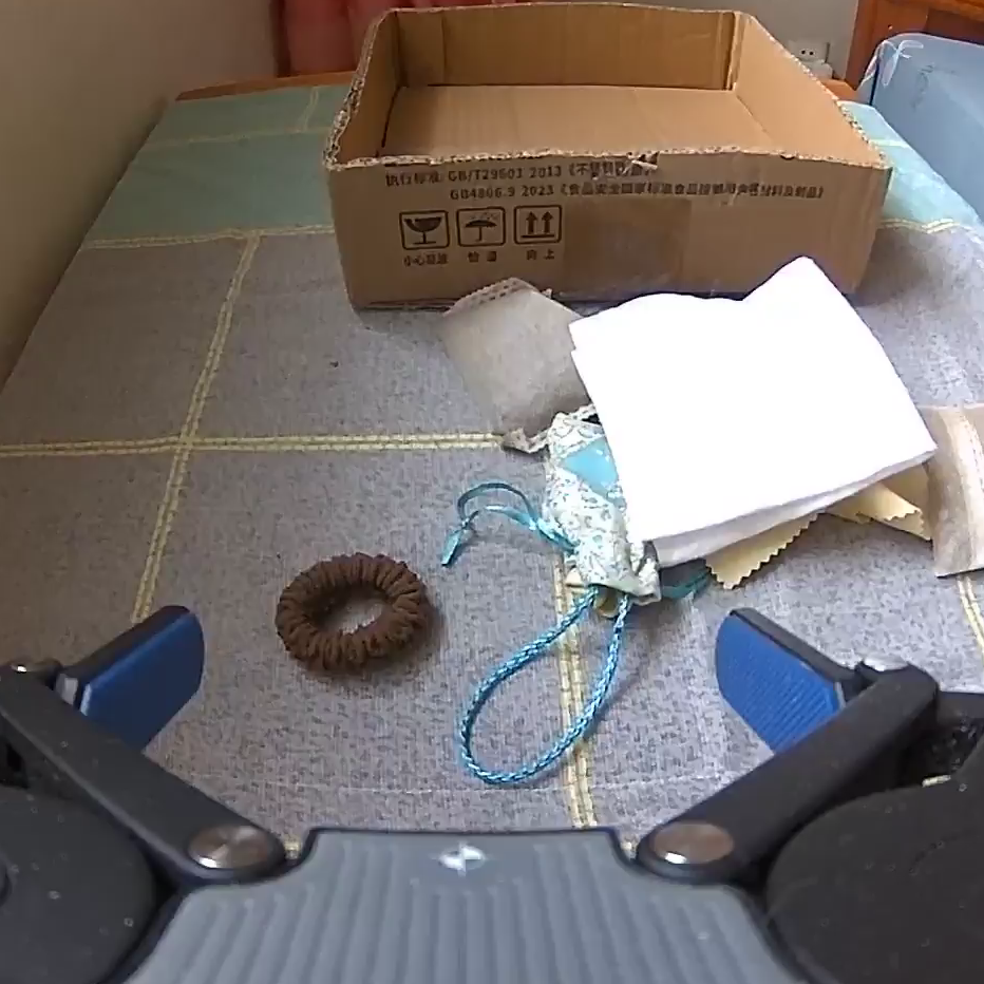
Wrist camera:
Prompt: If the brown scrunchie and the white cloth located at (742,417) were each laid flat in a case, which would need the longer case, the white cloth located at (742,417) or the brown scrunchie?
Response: The white cloth

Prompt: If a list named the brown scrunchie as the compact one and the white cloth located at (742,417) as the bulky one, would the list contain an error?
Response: No

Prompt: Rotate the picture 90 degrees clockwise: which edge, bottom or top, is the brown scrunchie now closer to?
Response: Top

